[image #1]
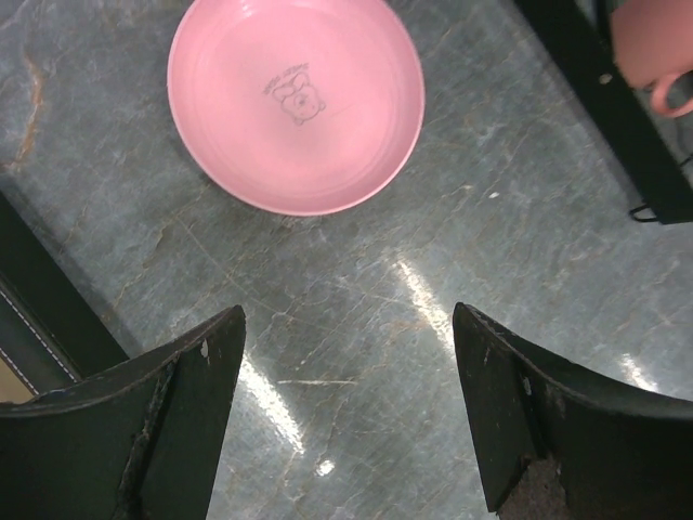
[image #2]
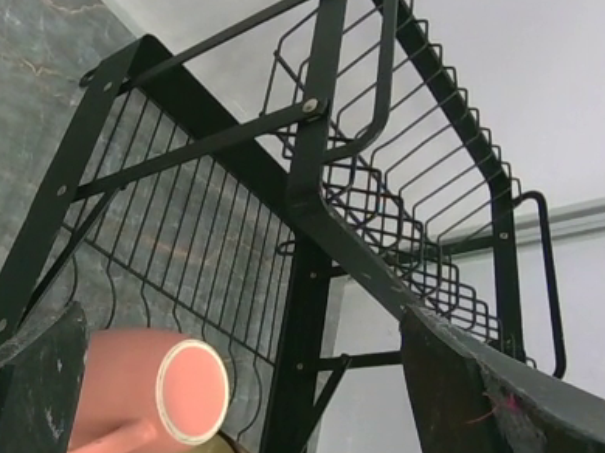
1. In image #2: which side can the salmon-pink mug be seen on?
left
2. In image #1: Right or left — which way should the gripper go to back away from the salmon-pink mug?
left
